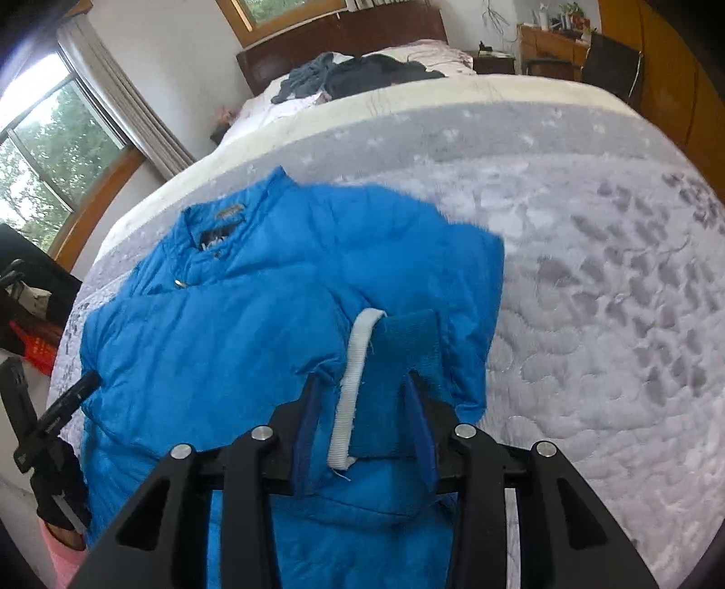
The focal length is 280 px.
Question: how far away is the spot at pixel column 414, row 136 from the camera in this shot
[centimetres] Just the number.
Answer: 26.7

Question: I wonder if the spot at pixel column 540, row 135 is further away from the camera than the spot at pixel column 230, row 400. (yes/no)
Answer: yes

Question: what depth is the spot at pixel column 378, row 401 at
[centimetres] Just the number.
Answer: 11.7

